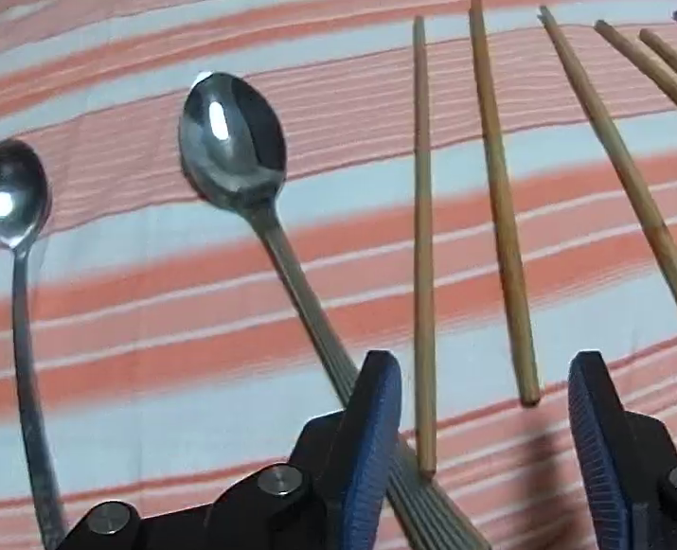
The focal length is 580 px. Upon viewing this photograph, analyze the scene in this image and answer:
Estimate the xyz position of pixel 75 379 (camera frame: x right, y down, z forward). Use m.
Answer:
(-0.085, 0.034, 0.171)

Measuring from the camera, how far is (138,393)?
166mm

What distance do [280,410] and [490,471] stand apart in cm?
5.8

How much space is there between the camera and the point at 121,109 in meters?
0.266

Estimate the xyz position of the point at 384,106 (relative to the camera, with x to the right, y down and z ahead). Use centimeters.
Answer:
(1.8, -7.2, 24.2)

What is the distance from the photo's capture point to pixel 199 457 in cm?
15.0

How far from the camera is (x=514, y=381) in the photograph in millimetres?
152

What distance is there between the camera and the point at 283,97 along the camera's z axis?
25.5cm

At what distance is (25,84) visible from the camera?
0.991ft

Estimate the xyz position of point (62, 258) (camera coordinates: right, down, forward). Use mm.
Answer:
(-106, -4, 205)

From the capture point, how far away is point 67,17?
0.359 metres

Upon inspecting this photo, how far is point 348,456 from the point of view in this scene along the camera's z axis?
89mm

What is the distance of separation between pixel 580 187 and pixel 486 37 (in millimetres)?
119

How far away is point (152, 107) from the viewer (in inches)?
10.37

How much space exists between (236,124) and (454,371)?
0.122m

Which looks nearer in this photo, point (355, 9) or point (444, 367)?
point (444, 367)

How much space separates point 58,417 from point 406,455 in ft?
0.347

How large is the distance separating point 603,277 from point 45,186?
0.708 feet

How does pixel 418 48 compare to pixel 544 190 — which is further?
pixel 418 48

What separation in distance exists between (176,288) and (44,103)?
172mm

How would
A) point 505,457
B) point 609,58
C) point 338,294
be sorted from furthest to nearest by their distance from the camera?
point 609,58, point 338,294, point 505,457

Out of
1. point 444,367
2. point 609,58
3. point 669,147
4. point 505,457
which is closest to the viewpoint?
point 505,457

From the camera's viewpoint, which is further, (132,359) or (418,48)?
(418,48)
